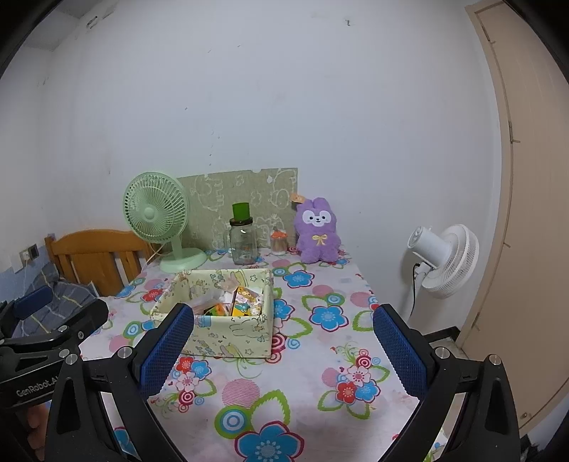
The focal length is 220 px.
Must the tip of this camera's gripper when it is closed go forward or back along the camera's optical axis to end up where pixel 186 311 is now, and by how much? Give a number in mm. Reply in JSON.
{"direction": "back", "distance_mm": 26}

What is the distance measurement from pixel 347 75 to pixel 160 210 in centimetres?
75.9

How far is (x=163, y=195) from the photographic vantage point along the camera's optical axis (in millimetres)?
514

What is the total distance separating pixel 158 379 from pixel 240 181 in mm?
720

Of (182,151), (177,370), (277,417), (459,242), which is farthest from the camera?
(182,151)

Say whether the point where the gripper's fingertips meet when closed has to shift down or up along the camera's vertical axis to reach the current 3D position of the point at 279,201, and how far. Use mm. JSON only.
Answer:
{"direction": "up", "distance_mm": 183}

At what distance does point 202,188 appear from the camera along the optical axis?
0.732 m

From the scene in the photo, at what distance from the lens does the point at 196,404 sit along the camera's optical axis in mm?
240

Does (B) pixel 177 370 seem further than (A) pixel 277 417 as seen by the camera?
Yes

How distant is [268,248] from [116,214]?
2.255 ft

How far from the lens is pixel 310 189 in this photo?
2.426ft

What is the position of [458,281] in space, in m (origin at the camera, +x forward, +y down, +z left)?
(0.533, 0.124, -0.568)

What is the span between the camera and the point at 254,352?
12.71 inches

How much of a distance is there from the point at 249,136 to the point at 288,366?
2.216 ft

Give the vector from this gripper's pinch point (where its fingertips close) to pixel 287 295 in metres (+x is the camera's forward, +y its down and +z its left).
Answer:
(0.384, 0.086, -0.009)

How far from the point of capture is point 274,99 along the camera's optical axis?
2.045 feet

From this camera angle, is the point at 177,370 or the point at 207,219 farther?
the point at 207,219

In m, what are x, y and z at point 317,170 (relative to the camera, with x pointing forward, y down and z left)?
(0.717, -0.250, -0.120)

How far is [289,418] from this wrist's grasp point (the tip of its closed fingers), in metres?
0.222

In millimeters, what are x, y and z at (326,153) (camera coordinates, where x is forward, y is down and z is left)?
(694, -308, -149)

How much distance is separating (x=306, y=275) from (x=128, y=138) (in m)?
0.849

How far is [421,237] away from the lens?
62.7 cm

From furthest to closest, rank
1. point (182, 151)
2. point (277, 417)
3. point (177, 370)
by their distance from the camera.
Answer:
1. point (182, 151)
2. point (177, 370)
3. point (277, 417)

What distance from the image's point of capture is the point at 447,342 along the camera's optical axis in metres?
1.028

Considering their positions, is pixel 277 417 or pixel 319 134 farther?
pixel 319 134

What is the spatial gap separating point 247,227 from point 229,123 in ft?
1.213

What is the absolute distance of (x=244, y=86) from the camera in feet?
1.974
